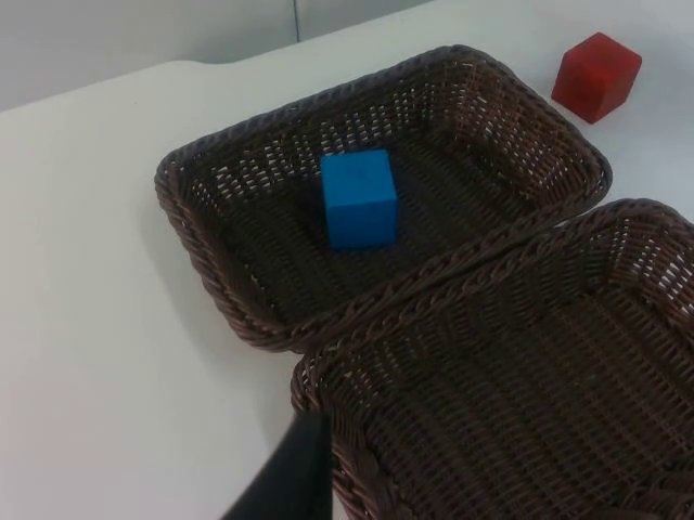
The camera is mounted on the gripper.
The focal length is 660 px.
Find the true width of the blue cube at column 360, row 195. [cm] Answer in a sentence. -> It measures about 5.0 centimeters.
Give the 3D distance separating the basket at column 490, row 165 and the red cube at column 599, row 70. [cm] Answer in a sentence. -> The distance is about 12.6 centimeters.
Pick the nearer of the red cube at column 599, row 70 and the blue cube at column 360, row 195. Answer in a sentence. -> That would be the blue cube.
How far back from the lens is the basket at column 490, row 165? [cm] Tell me briefly. -> About 55.0 centimeters.
